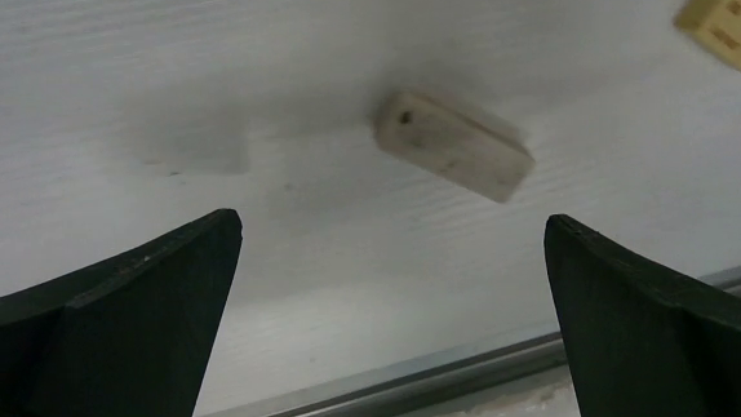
If the pale eraser block at column 455, row 146 tows the tan eraser block at column 733, row 20 behind it, which way is the pair heading in the image, right or left?
Left.
Working up from the photo's lower edge, would the pale eraser block at column 455, row 146 be met sooner than the tan eraser block at column 733, row 20?
Yes.
If the pale eraser block at column 455, row 146 is nudged a bit to the left in the camera view, does the horizontal gap between it and the tan eraser block at column 733, row 20 shrink?
No.
